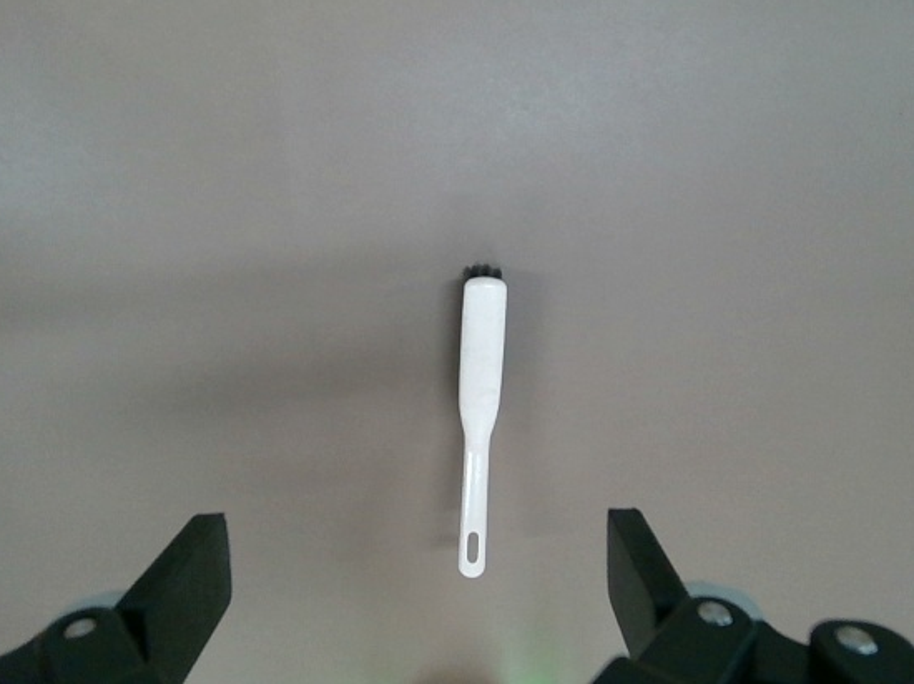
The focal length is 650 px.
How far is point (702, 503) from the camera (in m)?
0.677
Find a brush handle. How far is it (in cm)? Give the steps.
Pixel: (477, 452)
Opposite edges: (471, 577), (476, 444)
Span in pixels = sqrt((476 - 471)**2 + (577 - 444)**2) = 133 px
Actual span ~ 12.8 cm
Depth = focal length * actual span / span in pixels = 650 * 12.8 / 133 = 62.6 cm
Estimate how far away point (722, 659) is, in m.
0.094
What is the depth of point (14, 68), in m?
0.569
